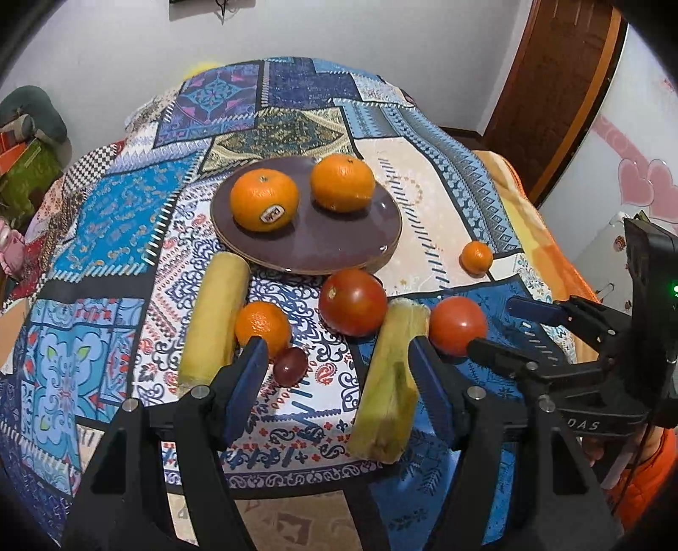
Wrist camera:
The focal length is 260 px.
To spot the patterned patchwork cloth @ <128, 243> near the beginning of an edge-to-edge sweep of the photo, should the sweep begin at the right or left edge?
left
Scanning the photo from top to bottom, which of the red tomato @ <351, 304> or the small orange @ <265, 196> would you reach first?
the small orange
